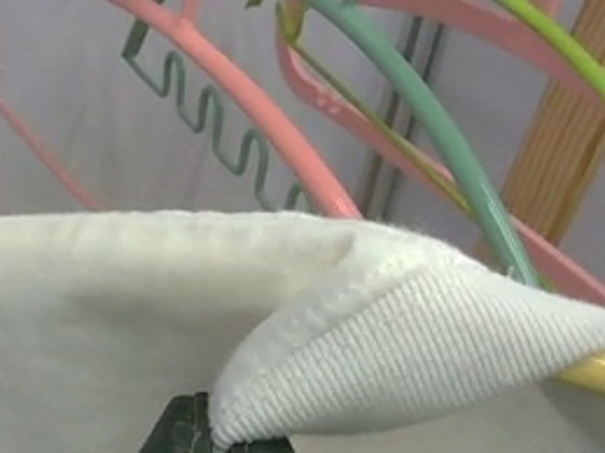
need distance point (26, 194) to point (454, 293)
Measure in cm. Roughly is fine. About 54 cm, straight-line.
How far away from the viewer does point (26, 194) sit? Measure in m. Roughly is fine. 0.61 m or so.
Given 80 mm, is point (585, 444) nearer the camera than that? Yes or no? no
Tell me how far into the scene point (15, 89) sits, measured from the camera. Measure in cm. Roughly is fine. 56 cm from the camera.
